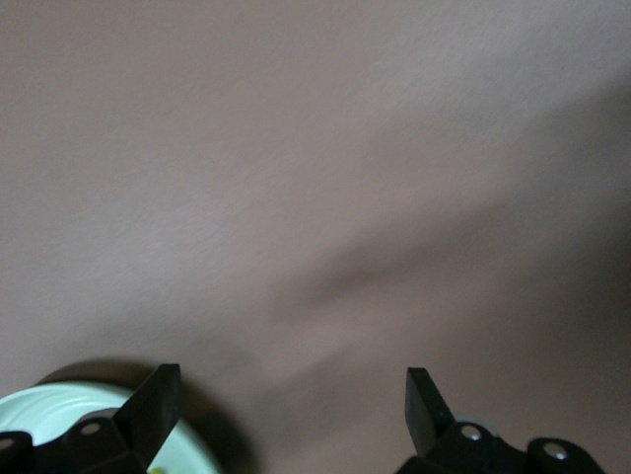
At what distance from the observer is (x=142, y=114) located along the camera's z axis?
0.23 m

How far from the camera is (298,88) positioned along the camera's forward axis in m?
0.22

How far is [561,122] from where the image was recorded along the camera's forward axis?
21.1 cm

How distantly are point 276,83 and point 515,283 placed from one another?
18.3 centimetres

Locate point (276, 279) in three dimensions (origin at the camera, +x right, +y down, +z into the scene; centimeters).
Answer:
(-2.6, 2.4, 23.7)

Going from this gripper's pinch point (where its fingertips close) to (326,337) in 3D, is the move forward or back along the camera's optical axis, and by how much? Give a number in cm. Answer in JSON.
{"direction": "forward", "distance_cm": 7.5}

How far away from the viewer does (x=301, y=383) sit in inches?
9.67

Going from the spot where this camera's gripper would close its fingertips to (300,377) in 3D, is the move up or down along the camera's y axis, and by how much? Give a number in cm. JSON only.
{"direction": "down", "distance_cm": 2.5}

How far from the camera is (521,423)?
0.24m

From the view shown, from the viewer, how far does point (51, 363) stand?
258 mm

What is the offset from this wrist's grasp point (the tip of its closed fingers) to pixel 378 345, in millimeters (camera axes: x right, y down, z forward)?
(47, 2, 74)

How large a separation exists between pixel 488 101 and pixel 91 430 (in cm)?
23.1

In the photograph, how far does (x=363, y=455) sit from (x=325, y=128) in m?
0.21

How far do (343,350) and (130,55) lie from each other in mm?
218

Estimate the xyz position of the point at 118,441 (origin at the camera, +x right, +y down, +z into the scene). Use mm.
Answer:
(-52, 52, 98)

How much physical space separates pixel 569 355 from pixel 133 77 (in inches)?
12.20

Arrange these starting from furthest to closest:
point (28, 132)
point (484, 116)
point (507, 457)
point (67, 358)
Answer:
point (67, 358)
point (28, 132)
point (484, 116)
point (507, 457)

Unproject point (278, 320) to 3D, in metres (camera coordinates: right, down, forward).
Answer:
(-0.025, 0.050, 0.241)

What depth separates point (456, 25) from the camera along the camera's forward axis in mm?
207

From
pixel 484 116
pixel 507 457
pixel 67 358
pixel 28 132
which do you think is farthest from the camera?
pixel 67 358

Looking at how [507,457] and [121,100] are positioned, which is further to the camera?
[121,100]

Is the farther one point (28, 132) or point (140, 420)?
point (28, 132)

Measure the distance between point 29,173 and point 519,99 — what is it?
0.30m

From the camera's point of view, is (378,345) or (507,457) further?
(378,345)

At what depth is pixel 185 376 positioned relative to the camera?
25.1 cm

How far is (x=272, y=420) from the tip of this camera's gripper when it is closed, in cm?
10.5

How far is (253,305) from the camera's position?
240mm
